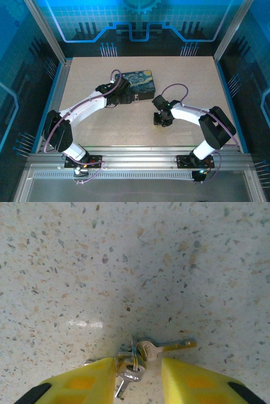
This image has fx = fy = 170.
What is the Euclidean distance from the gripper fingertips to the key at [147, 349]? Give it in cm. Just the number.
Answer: 1.1
